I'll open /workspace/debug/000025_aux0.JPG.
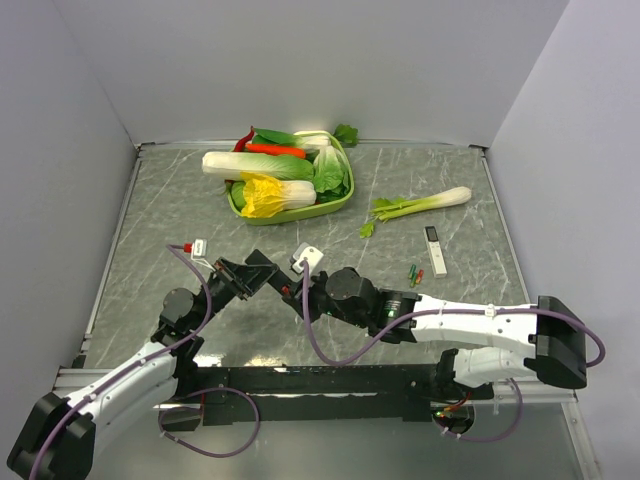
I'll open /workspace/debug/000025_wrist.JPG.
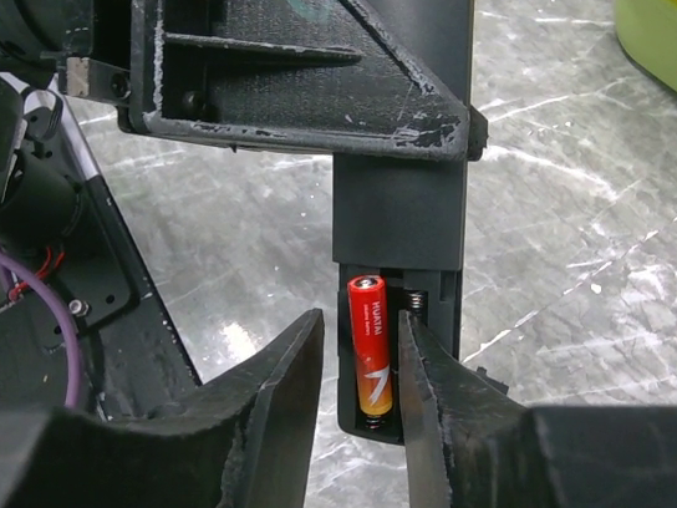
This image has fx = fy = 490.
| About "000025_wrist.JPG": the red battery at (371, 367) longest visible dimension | 0.043 metres |
